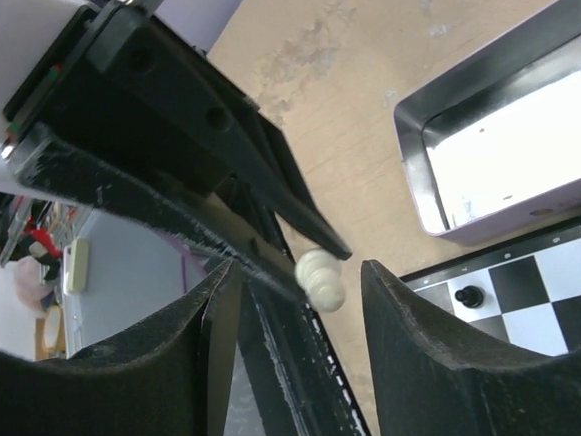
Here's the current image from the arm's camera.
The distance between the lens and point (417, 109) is 346 mm.
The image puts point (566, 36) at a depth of 287 mm.
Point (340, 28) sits 473 mm from the camera.
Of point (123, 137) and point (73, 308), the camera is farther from point (73, 308).
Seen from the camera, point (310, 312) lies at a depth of 425 mm.
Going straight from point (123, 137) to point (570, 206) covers 258 mm.
